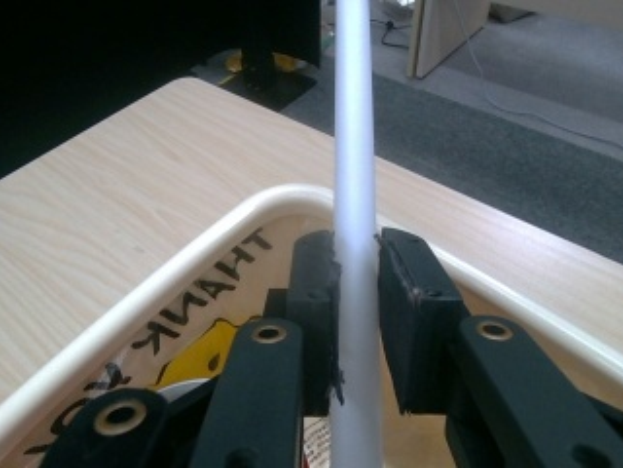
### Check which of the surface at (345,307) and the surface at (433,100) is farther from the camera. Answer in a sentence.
The surface at (433,100) is further away.

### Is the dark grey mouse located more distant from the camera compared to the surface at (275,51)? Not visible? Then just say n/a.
n/a

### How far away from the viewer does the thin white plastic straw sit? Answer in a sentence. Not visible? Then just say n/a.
It's roughly 4.9 inches from the lens.

